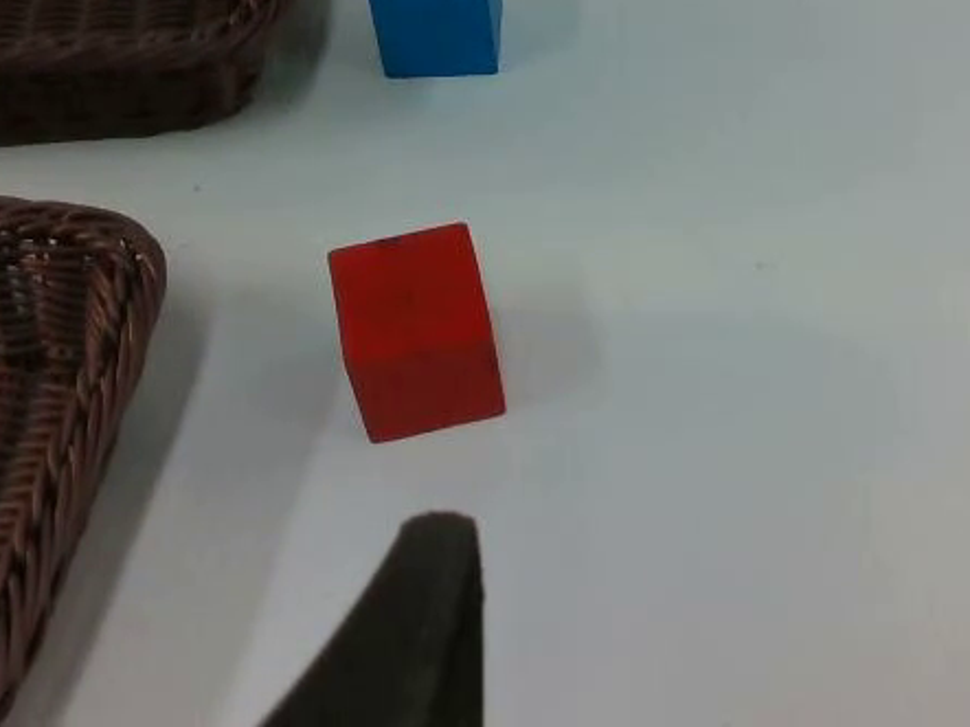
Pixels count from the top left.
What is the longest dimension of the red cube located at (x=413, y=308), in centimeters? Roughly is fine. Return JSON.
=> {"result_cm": 7}
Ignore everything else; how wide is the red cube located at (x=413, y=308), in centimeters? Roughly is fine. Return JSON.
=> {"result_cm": 5}
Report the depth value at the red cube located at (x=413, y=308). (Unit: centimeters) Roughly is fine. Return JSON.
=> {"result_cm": 43}
